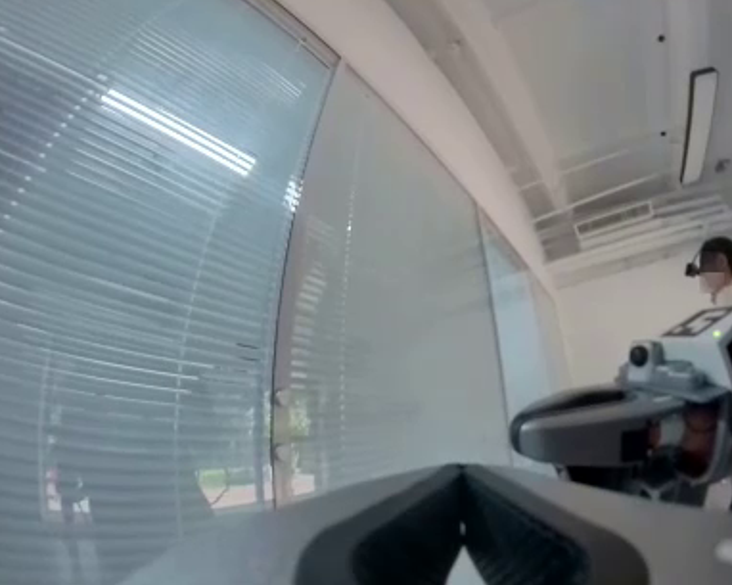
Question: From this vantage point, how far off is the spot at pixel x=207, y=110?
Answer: 1.9 feet

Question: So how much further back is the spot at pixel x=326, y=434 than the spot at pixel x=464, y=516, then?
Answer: 1.6 feet

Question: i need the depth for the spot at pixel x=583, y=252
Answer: 9.0 feet

